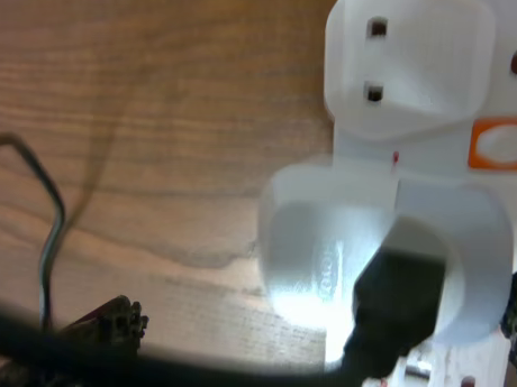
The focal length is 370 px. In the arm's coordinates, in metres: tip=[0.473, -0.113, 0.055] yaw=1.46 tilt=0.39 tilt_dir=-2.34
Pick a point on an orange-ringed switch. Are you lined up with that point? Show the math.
Orange-ringed switch: pixel (506, 143)
Where the gripper would land: (314, 302)
Offset right in the image ≈ 0.048 m
Offset up in the image ≈ 0.044 m
Image right, in the arm's axes = (cos(yaw), sin(yaw)) = (cos(1.46), sin(1.46)) = (0.111, 0.994)
Image up, in the arm's axes = (-sin(yaw), cos(yaw)) = (-0.994, 0.111)
Move = offset right * image right + offset up * image up = 0.048 * (0.111, 0.994) + 0.044 * (-0.994, 0.111) = (-0.038, 0.053) m
New position = tip + move = (0.473, -0.113) + (-0.038, 0.053) = (0.435, -0.060) m
Distance to move = sqrt((-0.038)^2 + 0.053^2) = 0.065 m
Lined up (within 0.02 m)? 0.065 >= 0.02, so no
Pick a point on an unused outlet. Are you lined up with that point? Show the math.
Unused outlet: pixel (415, 51)
Where the gripper would land: (314, 302)
Offset right in the image ≈ 0.023 m
Offset up in the image ≈ 0.069 m
Image right, in the arm's axes = (cos(yaw), sin(yaw)) = (cos(1.46), sin(1.46)) = (0.111, 0.994)
Image up, in the arm's axes = (-sin(yaw), cos(yaw)) = (-0.994, 0.111)
Move = offset right * image right + offset up * image up = 0.023 * (0.111, 0.994) + 0.069 * (-0.994, 0.111) = (-0.066, 0.031) m
New position = tip + move = (0.473, -0.113) + (-0.066, 0.031) = (0.407, -0.082) m
Distance to move = sqrt((-0.066)^2 + 0.031^2) = 0.073 m
Lined up (within 0.02 m)? 0.073 >= 0.02, so no
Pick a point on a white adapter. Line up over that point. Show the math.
White adapter: pixel (316, 243)
Where the gripper would land: (314, 302)
Offset right in the image ≈ 0.001 m
Offset up in the image ≈ 0.018 m
Image right, in the arm's axes = (cos(yaw), sin(yaw)) = (cos(1.46), sin(1.46)) = (0.111, 0.994)
Image up, in the arm's axes = (-sin(yaw), cos(yaw)) = (-0.994, 0.111)
Move = offset right * image right + offset up * image up = 0.001 * (0.111, 0.994) + 0.018 * (-0.994, 0.111) = (-0.018, 0.003) m
New position = tip + move = (0.473, -0.113) + (-0.018, 0.003) = (0.455, -0.110) m
Distance to move = sqrt((-0.018)^2 + 0.003^2) = 0.018 m
Lined up to begin with (within 0.02 m)? 0.018 < 0.02, so yes
